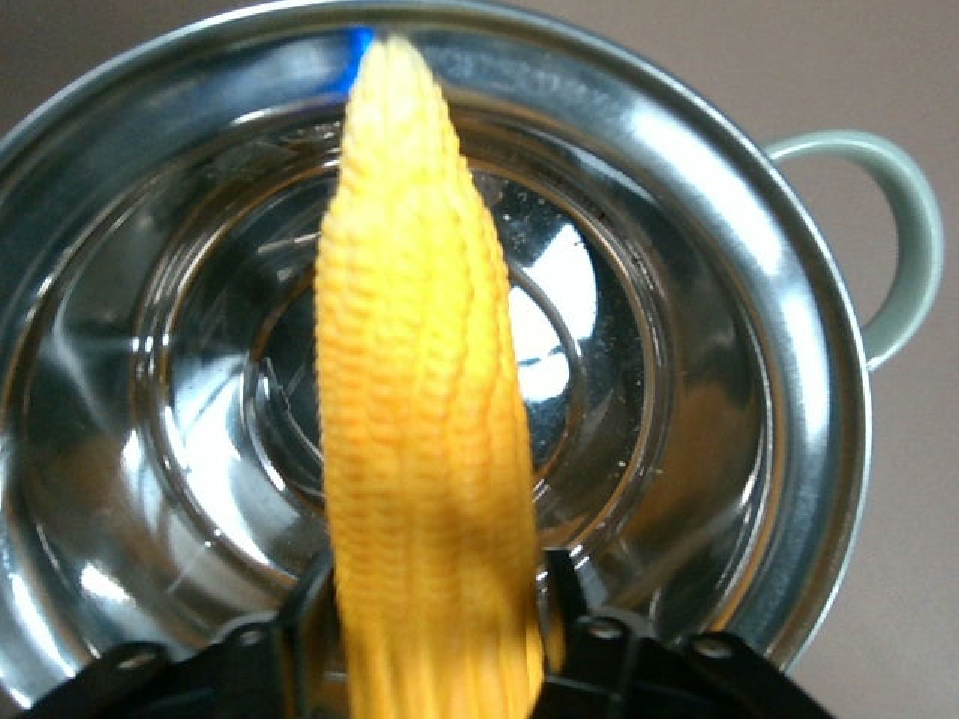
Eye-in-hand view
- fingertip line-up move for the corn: Left 0 cm, up 5 cm
